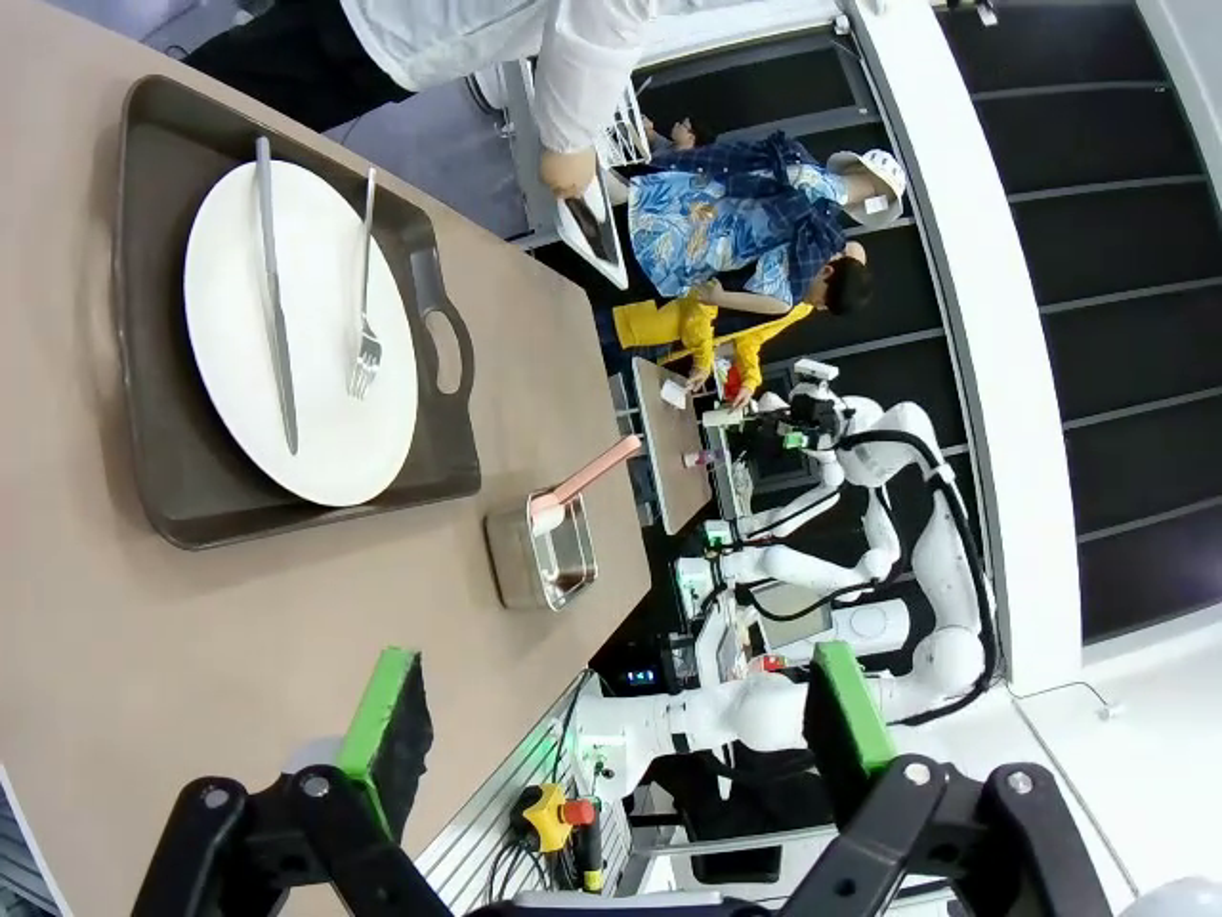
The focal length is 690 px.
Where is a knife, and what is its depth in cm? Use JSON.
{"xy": [277, 339], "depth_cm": 41.7}
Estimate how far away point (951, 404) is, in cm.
442.3
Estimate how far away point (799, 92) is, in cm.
439.5
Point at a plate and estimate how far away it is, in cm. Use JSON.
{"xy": [354, 444], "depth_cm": 48.4}
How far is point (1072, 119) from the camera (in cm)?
381.8
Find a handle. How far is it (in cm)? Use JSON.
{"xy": [631, 444], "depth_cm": 72.7}
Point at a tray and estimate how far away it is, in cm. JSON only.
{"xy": [205, 495], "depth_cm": 35.2}
